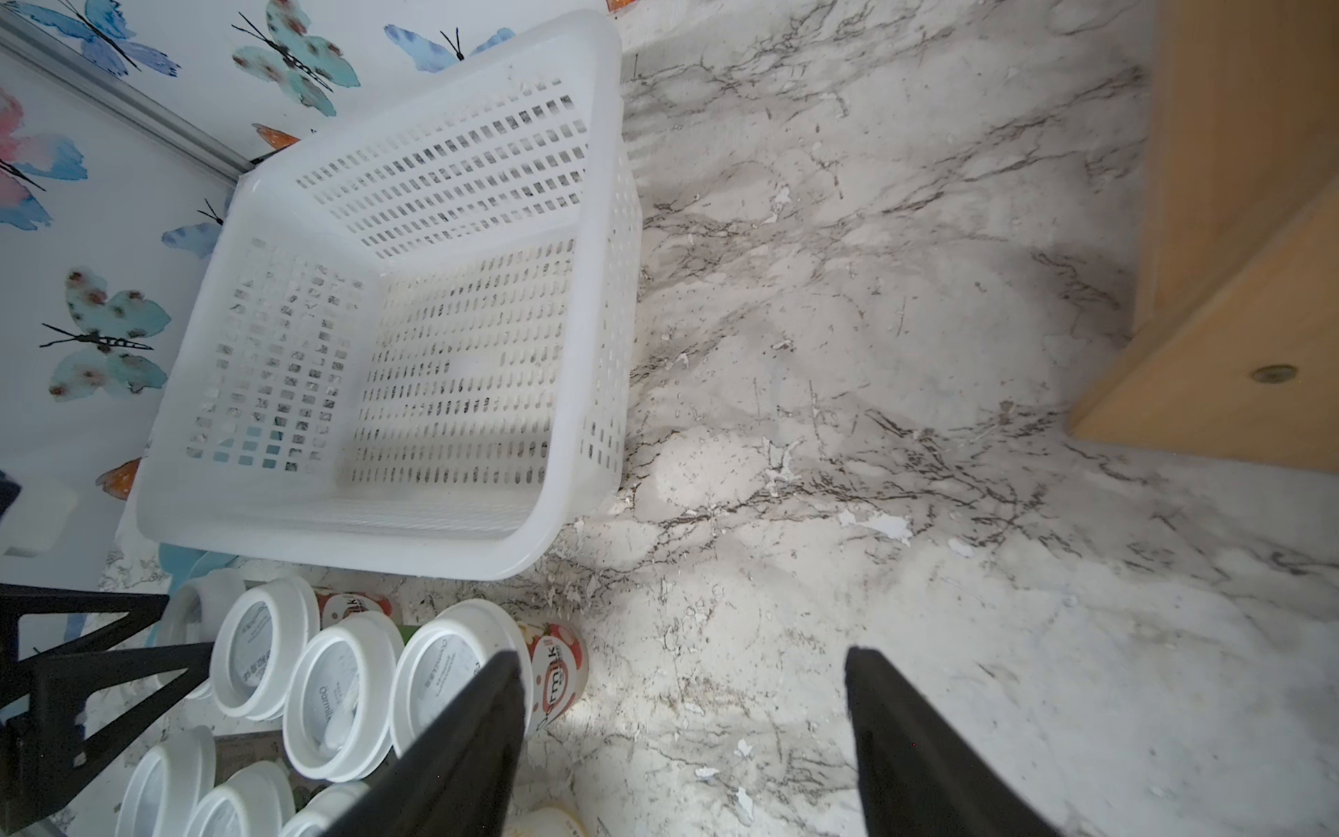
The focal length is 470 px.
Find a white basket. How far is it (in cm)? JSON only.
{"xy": [392, 416], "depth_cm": 37.7}
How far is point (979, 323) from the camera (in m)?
0.226
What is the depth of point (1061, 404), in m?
0.205
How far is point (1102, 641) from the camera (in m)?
0.181
